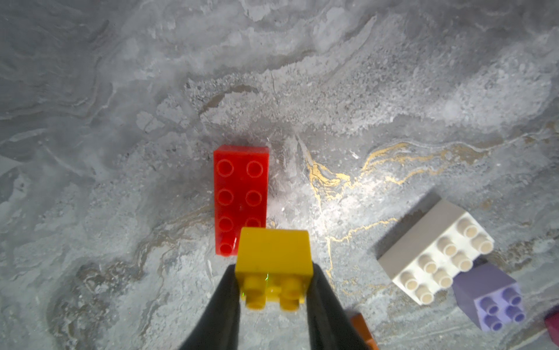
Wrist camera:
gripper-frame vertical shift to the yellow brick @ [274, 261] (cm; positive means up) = 1.6
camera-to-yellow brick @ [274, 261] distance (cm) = 8.3
